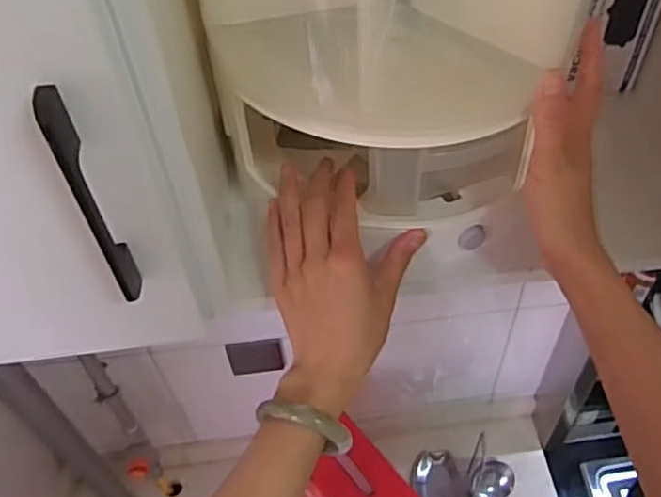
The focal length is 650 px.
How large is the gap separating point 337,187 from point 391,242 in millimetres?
58

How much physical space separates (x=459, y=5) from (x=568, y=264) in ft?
0.635

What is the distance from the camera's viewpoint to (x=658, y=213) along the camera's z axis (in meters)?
0.642

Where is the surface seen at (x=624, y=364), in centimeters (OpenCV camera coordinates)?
(19.1, 7.5, 39.8)

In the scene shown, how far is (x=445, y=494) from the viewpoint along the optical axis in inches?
49.92

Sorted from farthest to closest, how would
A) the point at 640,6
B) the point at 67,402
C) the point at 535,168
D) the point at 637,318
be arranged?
the point at 67,402
the point at 640,6
the point at 535,168
the point at 637,318

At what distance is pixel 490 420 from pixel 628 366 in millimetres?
983

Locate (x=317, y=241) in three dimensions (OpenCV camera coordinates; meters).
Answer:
(-0.008, -0.004, 0.472)

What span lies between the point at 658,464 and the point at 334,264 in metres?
0.249

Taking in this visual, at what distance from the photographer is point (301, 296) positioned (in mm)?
466

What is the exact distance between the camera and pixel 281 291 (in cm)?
47.8

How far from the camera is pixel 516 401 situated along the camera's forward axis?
1.319m

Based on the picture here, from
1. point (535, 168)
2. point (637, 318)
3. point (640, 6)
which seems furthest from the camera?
point (640, 6)

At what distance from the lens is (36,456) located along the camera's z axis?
1159 mm

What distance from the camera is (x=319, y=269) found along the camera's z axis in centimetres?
45.9

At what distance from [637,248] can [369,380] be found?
85.5 cm

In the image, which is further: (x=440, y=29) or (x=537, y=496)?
(x=537, y=496)

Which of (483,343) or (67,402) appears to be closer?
(67,402)

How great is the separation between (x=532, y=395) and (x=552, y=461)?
14.3 centimetres

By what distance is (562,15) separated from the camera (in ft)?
1.334

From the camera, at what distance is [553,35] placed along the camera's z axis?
0.416 m

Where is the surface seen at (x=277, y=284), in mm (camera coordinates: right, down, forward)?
(-37, 27, 482)

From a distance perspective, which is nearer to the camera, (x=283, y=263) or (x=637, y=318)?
(x=637, y=318)
